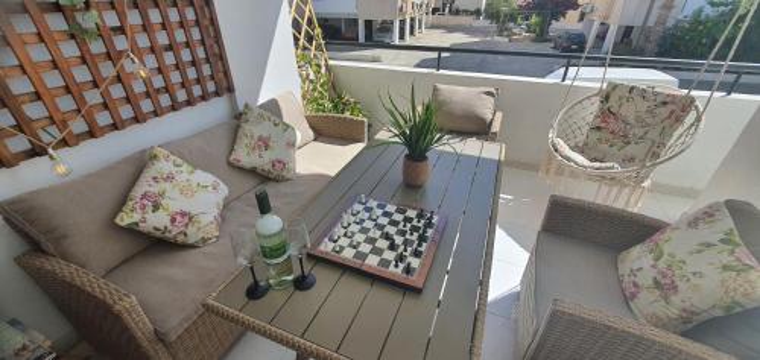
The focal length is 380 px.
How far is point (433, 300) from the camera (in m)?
1.126
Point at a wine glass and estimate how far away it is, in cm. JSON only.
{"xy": [300, 252], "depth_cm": 116.3}
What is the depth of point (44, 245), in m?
1.322
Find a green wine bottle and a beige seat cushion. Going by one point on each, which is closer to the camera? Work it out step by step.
Green wine bottle: at (272, 243), depth ≈ 108.6 cm
Beige seat cushion: at (216, 263), depth ≈ 152.4 cm
Depths: 108.6 < 152.4
Closer: green wine bottle
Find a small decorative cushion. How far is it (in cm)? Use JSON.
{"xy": [175, 201], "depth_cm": 155.3}
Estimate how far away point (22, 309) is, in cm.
143.8
